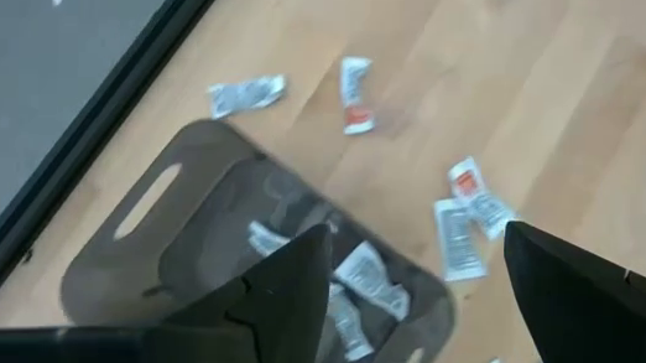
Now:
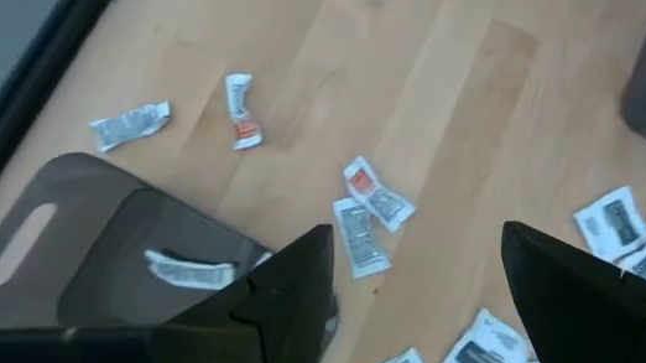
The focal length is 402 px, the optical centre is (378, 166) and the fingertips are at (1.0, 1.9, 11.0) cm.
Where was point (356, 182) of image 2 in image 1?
[461, 183]
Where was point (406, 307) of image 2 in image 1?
[495, 318]
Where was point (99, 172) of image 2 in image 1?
[224, 140]
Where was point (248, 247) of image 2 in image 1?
[345, 233]
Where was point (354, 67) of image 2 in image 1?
[470, 66]
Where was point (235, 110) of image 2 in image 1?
[348, 94]
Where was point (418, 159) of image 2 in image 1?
[526, 169]
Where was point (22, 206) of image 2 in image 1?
[157, 164]
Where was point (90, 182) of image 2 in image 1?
[214, 148]
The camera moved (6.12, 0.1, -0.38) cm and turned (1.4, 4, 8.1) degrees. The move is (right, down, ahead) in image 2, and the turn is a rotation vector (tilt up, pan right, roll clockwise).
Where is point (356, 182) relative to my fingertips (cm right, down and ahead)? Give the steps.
Match in image 1: (461, 183)
Lens distortion: small
Corrected for the turn = (461, 183) rotated by (-1.4, -4, -8.1) degrees = (434, 183)
Shift in x = 434 - 356 = 78 px
Pixels from centre = 434 - 378 = 56 px
Depth = (focal length × move right - pixels from centre × move ahead) / shift = (402 × 6.12 - 56 × (-0.38)) / 78 = (2460.24 - (-21.28)) / 78 = 2481.52 / 78 = 31.8 cm
Right of the camera = (x - centre x) × depth / focal length = (356 - 378) × 31.8 / 402 = -1.7 cm
Down from the camera = (y - centre y) × depth / focal length = (182 - 166) × 31.8 / 402 = 1.3 cm
Offset = (right, down, depth) - fingertips = (-1.7, 1.3, 31.8) - (1.0, 1.9, 11.0) = (-2.7, -0.6, 20.8) cm
Between the fingers? no
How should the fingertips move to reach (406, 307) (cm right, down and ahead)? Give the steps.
Match in image 1: (495, 318)
Lens distortion: small
Corrected for the turn = (495, 318) rotated by (-1.4, -4, -8.1) degrees = (487, 310)
Shift in x = 487 - 406 = 81 px
Pixels from centre = 487 - 378 = 109 px
Depth = (focal length × move right - pixels from centre × move ahead) / shift = (402 × 6.12 - 109 × (-0.38)) / 81 = (2460.24 - (-41.42)) / 81 = 2501.66 / 81 = 30.9 cm
Right of the camera = (x - centre x) × depth / focal length = (406 - 378) × 30.9 / 402 = 2.2 cm
Down from the camera = (y - centre y) × depth / focal length = (307 - 166) × 30.9 / 402 = 10.8 cm
Offset = (right, down, depth) - fingertips = (2.2, 10.8, 30.9) - (1.0, 1.9, 11.0) = (1.2, 8.9, 19.9) cm
Between the fingers? no
